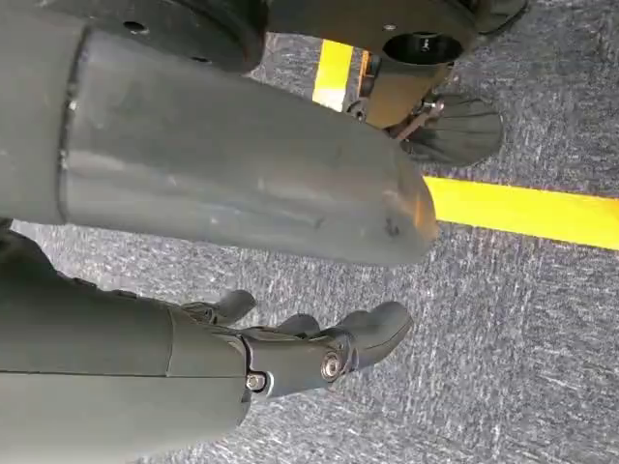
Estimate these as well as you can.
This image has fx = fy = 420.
Of the point at (464,29) and the point at (503,154), is the latter farther from the camera?
(1) No
(2) Yes

(2)

When you look at this photo, can you tell me which of the two, the point at (519,40) or the point at (322,92), is positioned farther away from the camera that took it?
(1) the point at (322,92)
(2) the point at (519,40)

(1)

How far does the point at (478,267) lie from the point of view of this shot?
(1) 191 millimeters
(2) 589 millimeters
(3) 278 millimeters
(4) 404 millimeters

(2)

Quick one: depth of the point at (545,386)?
(1) 136 millimeters
(2) 541 millimeters
(3) 271 millimeters
(4) 68 millimeters

(2)

